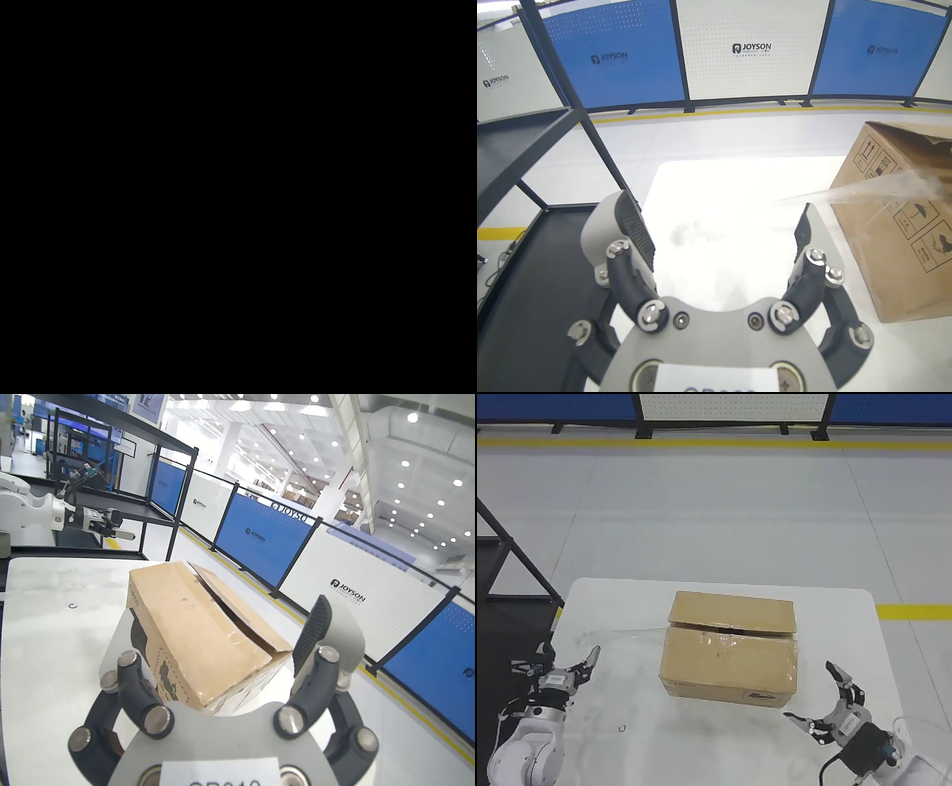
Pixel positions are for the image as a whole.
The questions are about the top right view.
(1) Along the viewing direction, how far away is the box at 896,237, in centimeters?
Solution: 19.9cm
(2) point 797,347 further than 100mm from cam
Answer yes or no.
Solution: no
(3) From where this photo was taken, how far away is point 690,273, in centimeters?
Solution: 28.1cm
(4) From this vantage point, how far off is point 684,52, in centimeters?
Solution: 177.7cm
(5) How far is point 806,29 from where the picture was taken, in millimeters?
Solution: 1627mm
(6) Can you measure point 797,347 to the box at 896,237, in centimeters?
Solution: 23.3cm
